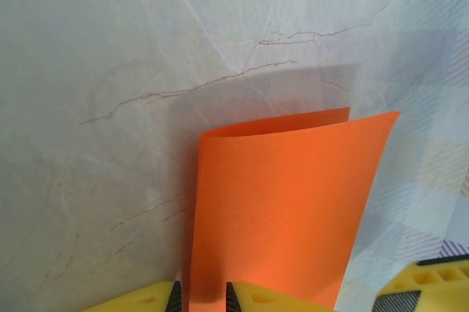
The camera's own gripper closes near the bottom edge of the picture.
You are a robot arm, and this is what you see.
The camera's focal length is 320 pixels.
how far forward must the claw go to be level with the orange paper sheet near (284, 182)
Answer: Approximately 24 mm.
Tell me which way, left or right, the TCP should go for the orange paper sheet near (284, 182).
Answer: Right.
